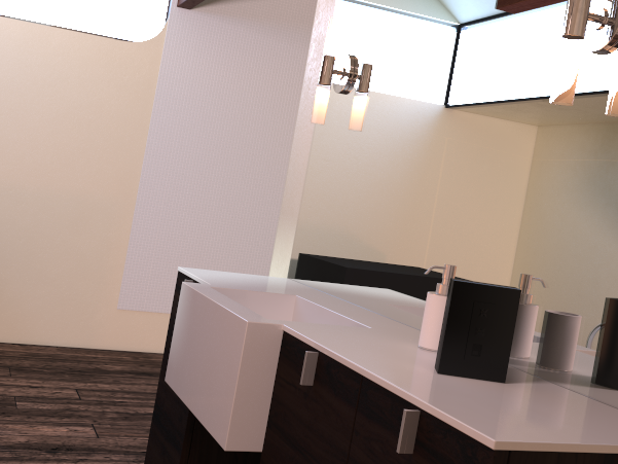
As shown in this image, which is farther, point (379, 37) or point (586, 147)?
point (379, 37)

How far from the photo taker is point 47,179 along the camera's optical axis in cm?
560

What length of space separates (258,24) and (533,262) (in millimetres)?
4548

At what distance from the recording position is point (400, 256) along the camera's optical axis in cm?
225

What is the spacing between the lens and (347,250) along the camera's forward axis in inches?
101

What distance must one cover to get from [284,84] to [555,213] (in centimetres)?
452

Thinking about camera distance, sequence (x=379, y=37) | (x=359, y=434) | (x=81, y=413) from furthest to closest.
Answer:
(x=81, y=413) > (x=379, y=37) > (x=359, y=434)

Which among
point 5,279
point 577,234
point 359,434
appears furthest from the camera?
point 5,279

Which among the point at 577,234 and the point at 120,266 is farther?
the point at 120,266

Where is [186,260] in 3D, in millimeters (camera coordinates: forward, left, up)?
(5937, 787, -185)

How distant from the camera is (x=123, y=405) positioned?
4.49 metres

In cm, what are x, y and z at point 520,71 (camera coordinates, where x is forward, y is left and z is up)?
(186, -44, 33)

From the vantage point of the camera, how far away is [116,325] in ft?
19.1

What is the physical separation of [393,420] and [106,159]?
4590mm

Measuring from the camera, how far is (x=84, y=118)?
5643 millimetres

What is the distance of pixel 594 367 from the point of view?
1.52m

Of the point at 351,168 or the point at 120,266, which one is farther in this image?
the point at 120,266

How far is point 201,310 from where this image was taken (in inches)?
87.4

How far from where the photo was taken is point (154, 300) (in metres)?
5.89

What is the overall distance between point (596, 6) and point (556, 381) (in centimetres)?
68

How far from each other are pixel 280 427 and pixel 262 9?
454cm

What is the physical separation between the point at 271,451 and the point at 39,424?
7.93ft

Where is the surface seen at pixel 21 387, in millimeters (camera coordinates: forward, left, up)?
(4582, 1413, -762)
